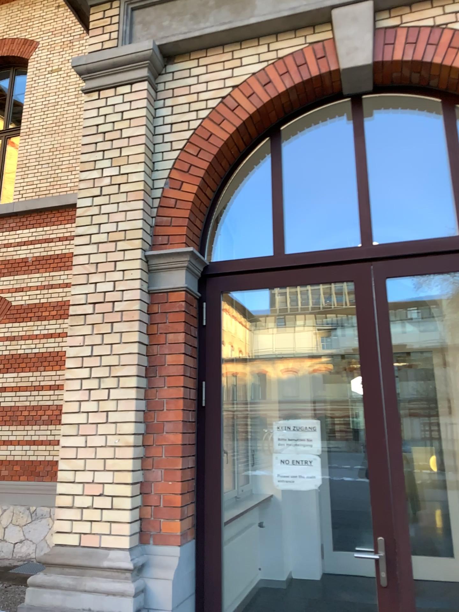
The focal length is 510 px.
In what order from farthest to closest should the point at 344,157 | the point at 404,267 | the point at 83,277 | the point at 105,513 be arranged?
the point at 344,157, the point at 83,277, the point at 404,267, the point at 105,513

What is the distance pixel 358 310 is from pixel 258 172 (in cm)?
126

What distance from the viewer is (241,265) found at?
138 inches

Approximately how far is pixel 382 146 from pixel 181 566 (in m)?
3.55

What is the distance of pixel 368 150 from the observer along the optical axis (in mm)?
4355

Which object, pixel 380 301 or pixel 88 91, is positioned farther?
pixel 88 91

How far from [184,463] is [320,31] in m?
3.06

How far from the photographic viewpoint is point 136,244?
10.9 feet

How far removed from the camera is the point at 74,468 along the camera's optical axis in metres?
3.08

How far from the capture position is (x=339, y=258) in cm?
330

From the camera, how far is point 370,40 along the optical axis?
334cm

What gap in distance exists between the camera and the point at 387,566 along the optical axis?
2.80 meters

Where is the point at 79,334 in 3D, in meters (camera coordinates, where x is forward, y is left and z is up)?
(3.29, 0.98, -0.23)

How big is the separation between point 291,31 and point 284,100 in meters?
0.50

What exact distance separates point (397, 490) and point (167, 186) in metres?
2.43

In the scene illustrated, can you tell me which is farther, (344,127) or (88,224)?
(344,127)

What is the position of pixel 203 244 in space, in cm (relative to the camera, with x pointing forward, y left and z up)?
(369, 18, 41)

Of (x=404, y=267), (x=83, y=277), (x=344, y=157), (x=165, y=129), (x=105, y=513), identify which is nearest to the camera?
(x=105, y=513)

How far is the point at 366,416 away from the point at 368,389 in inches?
6.3

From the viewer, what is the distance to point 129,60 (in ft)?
12.1

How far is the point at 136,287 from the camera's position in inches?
128

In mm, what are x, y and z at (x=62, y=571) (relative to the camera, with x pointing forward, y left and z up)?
(2869, 945, -1544)

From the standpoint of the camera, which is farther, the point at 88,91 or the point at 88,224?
the point at 88,91
